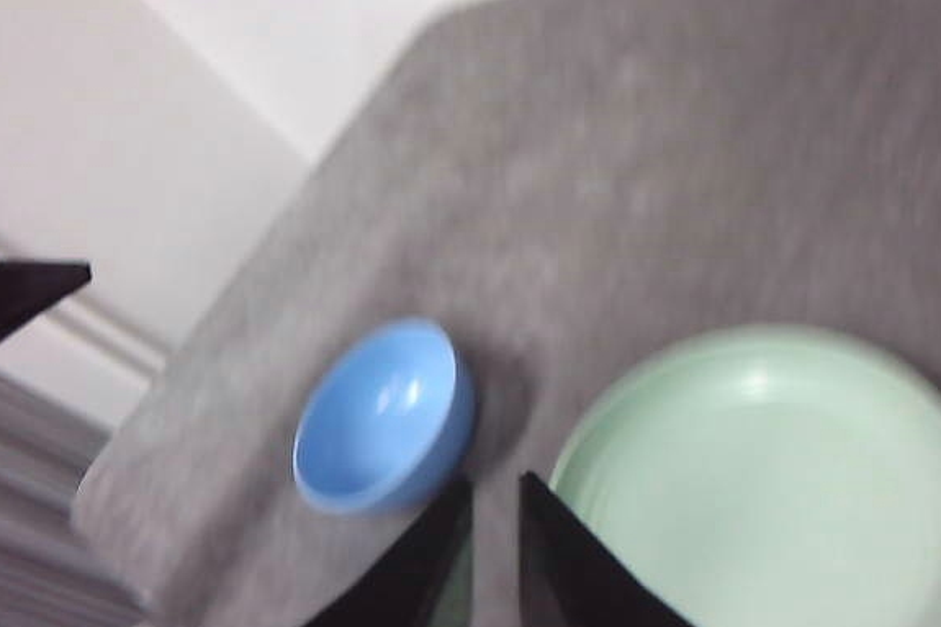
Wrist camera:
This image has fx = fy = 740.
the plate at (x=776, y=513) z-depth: 0.34 metres
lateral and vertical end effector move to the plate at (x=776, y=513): 0.13 metres to the right / 0.14 metres down
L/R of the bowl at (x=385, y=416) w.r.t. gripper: Left
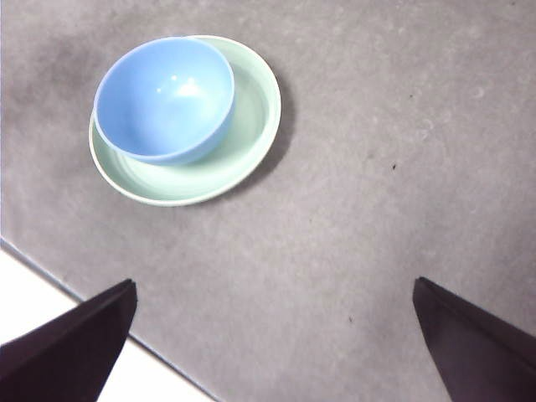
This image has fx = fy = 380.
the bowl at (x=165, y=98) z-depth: 0.40 metres
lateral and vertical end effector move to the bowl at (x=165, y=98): 0.12 metres to the left / 0.03 metres up
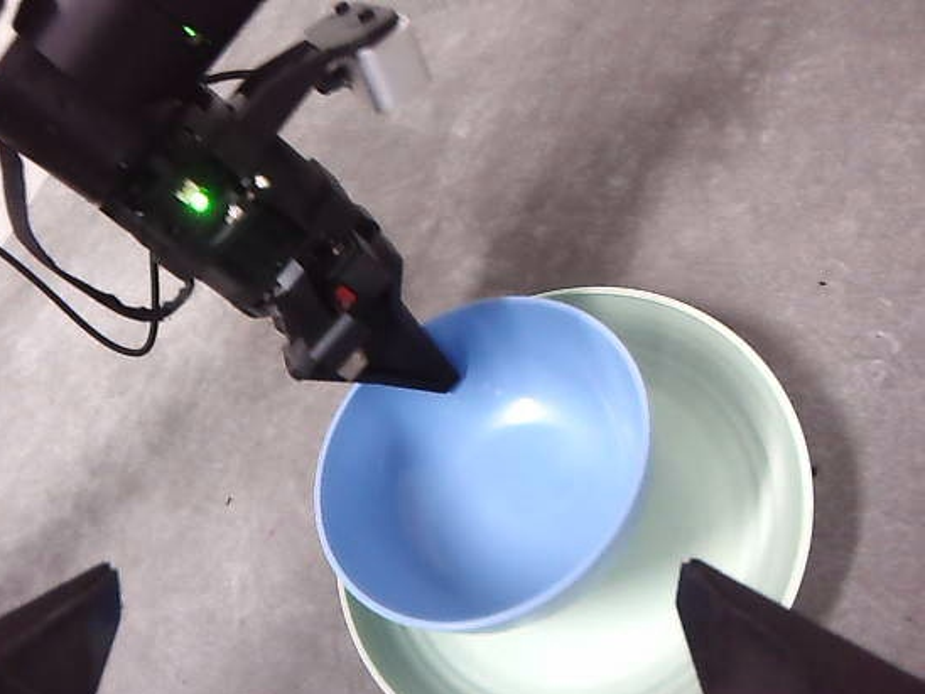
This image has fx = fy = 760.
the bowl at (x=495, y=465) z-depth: 0.34 metres
